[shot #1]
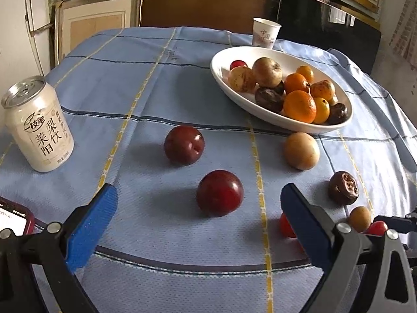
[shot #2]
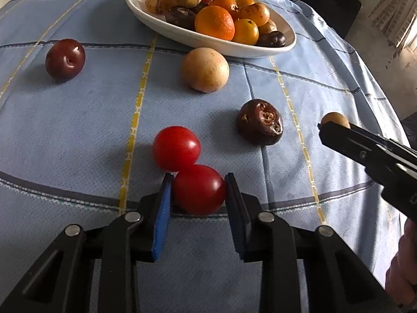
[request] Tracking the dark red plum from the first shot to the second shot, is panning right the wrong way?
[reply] yes
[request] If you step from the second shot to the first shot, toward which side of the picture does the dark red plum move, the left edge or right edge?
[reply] right edge
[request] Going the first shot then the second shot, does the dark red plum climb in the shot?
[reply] yes
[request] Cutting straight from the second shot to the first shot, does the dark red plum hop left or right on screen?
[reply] right
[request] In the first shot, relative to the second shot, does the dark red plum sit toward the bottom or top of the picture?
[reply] bottom
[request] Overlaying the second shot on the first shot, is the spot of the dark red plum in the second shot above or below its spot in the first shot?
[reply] above
